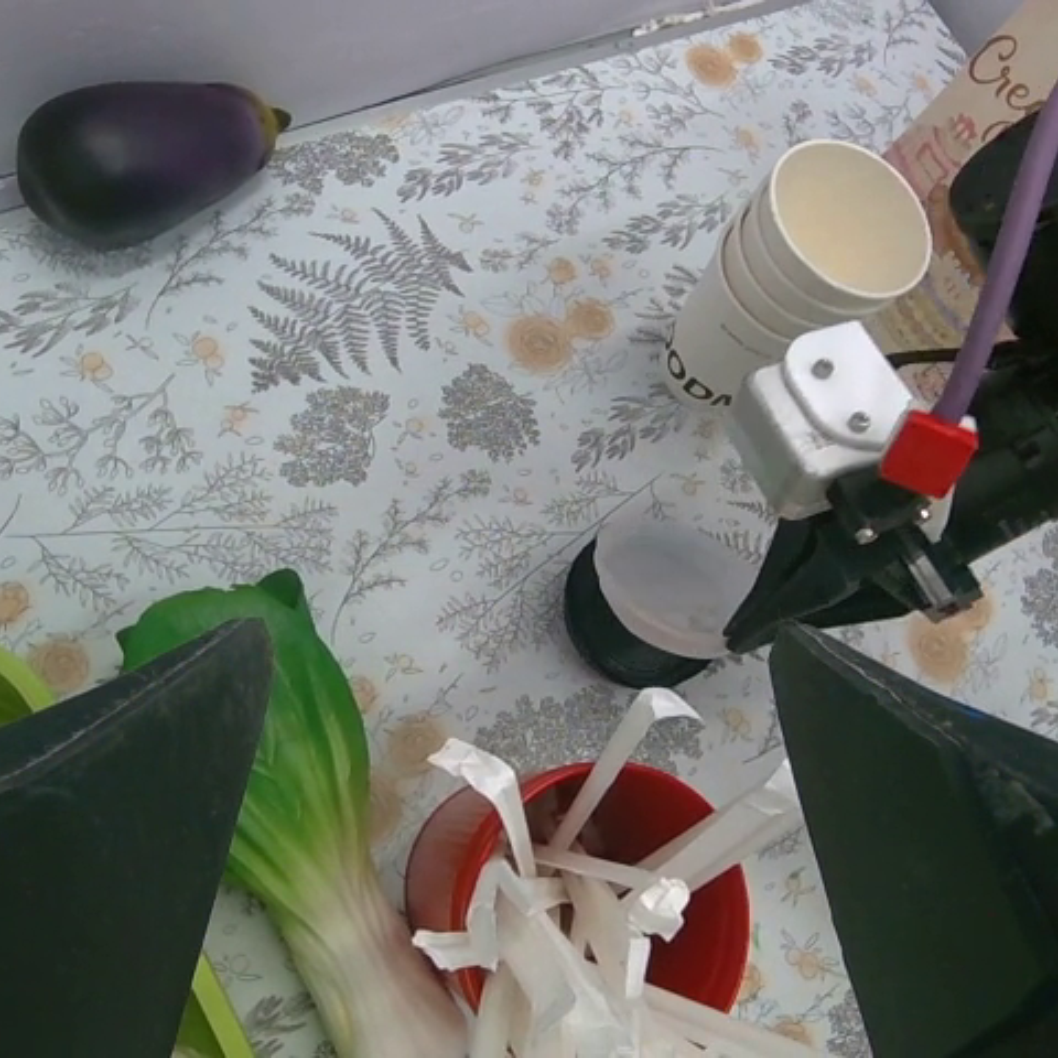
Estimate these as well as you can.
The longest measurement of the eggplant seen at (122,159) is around 126 mm.
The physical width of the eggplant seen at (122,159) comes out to 77 mm.
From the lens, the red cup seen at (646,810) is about 339 mm away.
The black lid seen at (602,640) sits 453 mm from the camera.
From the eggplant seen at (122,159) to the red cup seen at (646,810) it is 396 mm.
